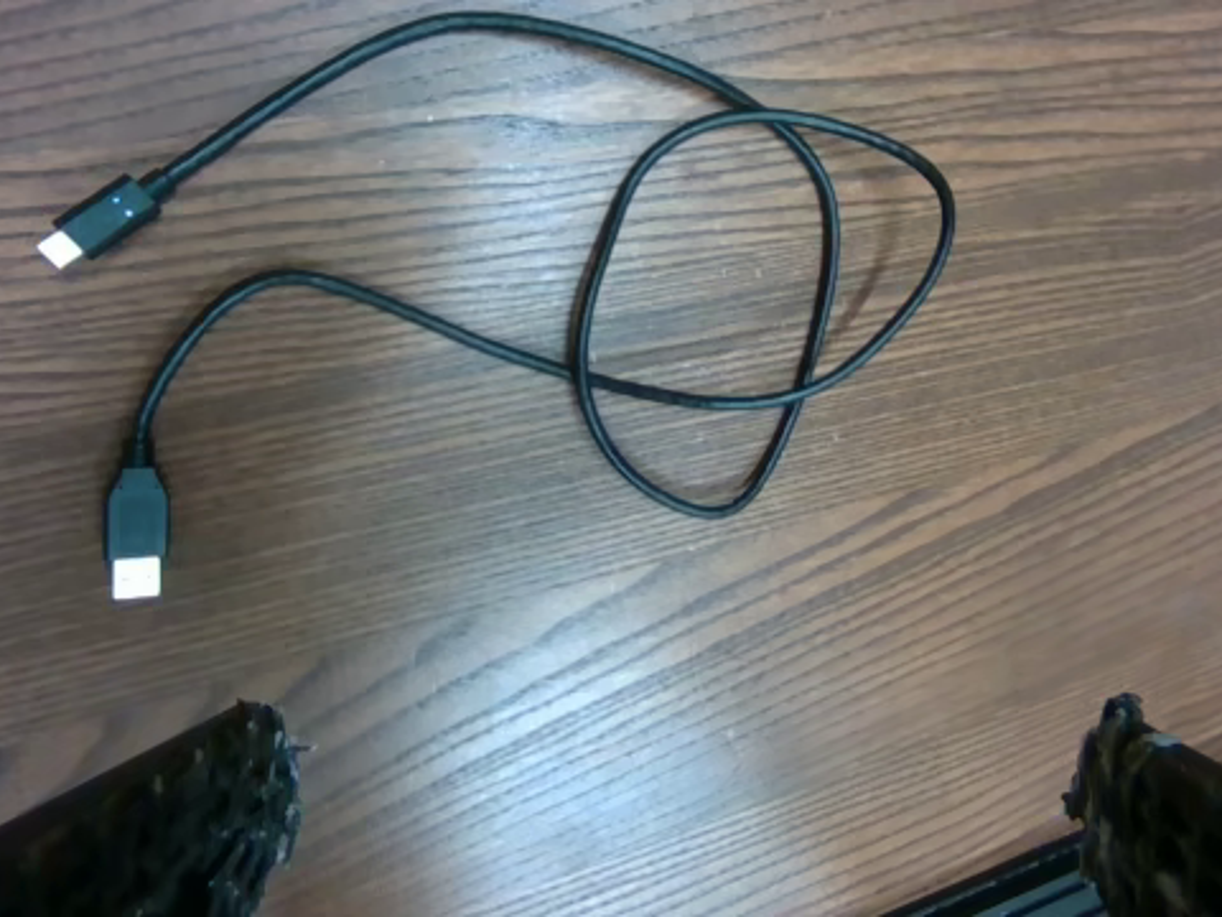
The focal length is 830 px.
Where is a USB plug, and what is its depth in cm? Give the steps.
Location: (108, 217)
Opposite edges: (46, 257), (146, 191)
Size in the image = sqrt((146 - 46)**2 + (257 - 191)**2) = 120 px
True size ~ 2.9 cm
Distance from the camera = focal length * true size / size in the image = 830 * 2.9 / 120 = 20.1 cm
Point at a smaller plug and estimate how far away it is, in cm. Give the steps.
Location: (136, 508)
Opposite edges: (137, 467), (137, 597)
Size in the image = 597 - 467 = 130 px
True size ~ 3.9 cm
Distance from the camera = focal length * true size / size in the image = 830 * 3.9 / 130 = 24.9 cm
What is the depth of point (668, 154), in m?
0.270
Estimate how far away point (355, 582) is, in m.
0.273
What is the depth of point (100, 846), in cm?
6.7
